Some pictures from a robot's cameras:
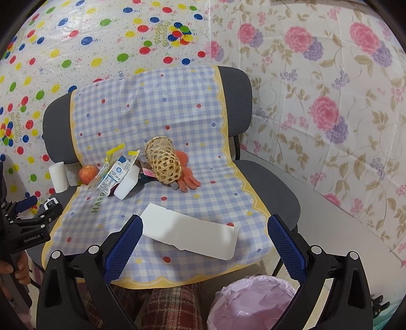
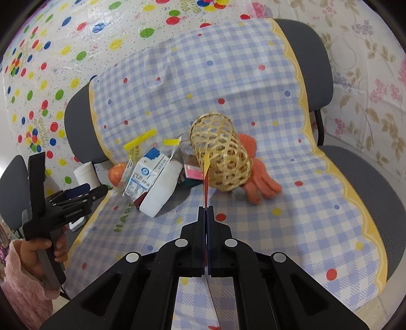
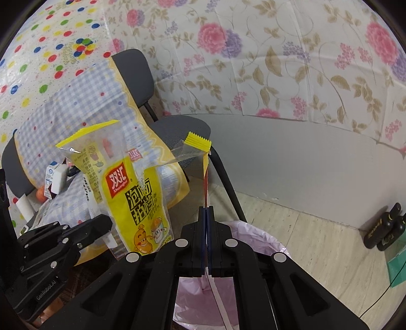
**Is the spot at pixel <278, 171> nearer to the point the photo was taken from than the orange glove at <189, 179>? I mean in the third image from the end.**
no

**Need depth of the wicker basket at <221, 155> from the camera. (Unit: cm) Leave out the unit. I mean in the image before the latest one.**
20.6

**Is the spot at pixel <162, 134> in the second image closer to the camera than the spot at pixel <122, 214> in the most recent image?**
no

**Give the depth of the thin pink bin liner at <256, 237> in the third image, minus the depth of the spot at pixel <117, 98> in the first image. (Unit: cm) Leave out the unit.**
-10.3

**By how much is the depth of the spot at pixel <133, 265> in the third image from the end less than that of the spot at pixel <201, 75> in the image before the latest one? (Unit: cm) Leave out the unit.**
5.1

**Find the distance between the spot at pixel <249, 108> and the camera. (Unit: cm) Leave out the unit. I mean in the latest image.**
45.2

